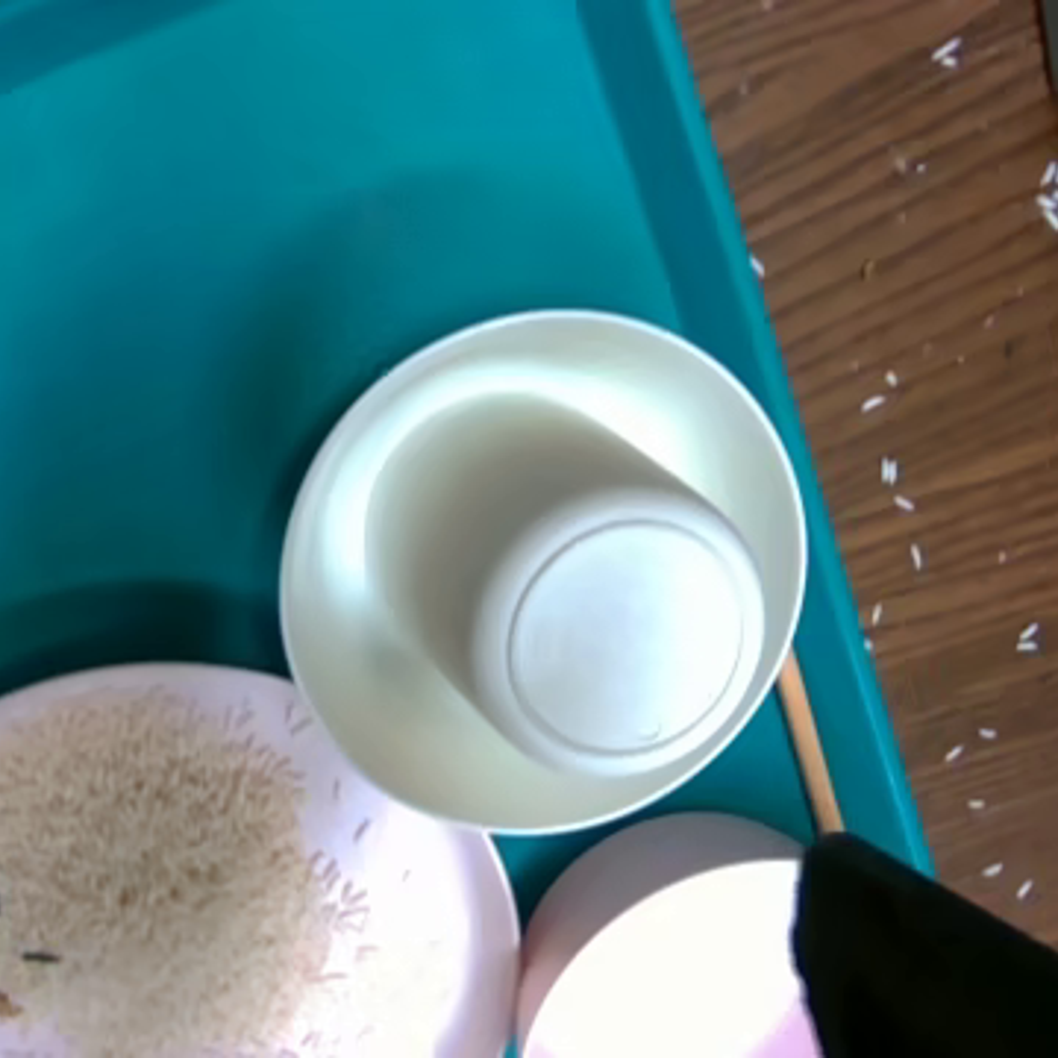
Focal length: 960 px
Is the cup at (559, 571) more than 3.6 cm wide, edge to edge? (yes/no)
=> yes
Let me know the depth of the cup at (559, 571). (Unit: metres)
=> 0.168 m
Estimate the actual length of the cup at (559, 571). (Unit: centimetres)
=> 8.3 cm
